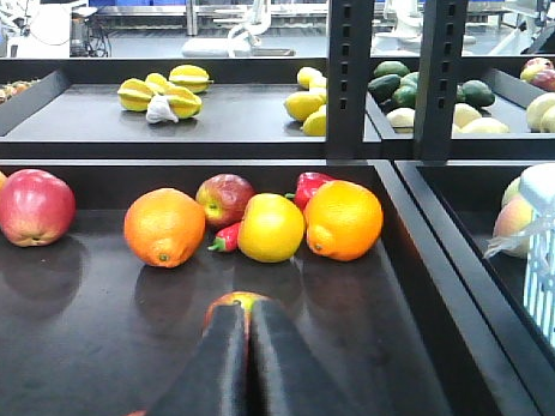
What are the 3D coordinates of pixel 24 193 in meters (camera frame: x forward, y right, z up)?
(0.702, -0.306, 0.017)

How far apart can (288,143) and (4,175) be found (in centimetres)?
41.3

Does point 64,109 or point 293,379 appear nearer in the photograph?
point 293,379

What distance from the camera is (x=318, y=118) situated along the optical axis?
1114mm

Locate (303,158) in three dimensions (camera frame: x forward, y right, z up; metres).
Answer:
(0.929, 0.041, 0.077)

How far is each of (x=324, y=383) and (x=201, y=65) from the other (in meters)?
1.550

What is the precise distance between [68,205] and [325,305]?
0.348 metres

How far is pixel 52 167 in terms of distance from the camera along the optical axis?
0.823 meters

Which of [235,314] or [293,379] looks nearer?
[293,379]

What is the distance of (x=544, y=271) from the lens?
543 mm

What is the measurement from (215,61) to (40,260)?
98.5 cm

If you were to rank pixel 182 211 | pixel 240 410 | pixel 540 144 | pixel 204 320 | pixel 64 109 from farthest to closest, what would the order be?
pixel 64 109 → pixel 540 144 → pixel 182 211 → pixel 204 320 → pixel 240 410

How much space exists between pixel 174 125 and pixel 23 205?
57.3cm

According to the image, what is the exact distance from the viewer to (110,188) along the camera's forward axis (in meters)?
0.836

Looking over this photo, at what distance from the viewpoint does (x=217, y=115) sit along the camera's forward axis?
4.278 feet

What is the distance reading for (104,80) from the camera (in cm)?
158.0

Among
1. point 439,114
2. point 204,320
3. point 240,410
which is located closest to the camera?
point 240,410

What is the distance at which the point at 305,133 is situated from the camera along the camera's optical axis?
1147mm

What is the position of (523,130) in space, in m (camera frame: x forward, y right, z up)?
(1.196, 0.482, 0.154)

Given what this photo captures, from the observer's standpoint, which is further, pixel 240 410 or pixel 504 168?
pixel 504 168

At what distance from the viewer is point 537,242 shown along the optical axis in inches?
21.74

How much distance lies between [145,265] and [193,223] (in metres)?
0.081

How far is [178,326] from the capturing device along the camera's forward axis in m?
0.589
